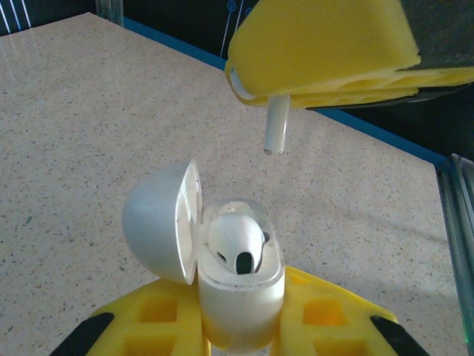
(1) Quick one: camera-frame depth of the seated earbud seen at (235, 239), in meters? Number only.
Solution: 0.063
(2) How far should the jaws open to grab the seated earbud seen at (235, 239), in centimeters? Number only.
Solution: 1.3
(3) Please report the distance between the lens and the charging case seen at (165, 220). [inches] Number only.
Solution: 2.3
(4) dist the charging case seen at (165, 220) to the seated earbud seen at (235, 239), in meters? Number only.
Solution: 0.016
